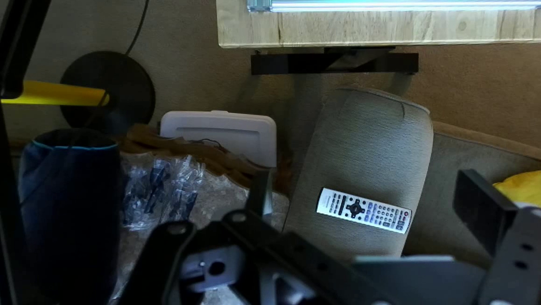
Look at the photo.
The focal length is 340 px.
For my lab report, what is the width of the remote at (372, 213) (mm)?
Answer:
around 52 millimeters
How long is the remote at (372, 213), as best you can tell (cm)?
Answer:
around 19.7 centimeters
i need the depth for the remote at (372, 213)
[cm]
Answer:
around 70.3 centimeters
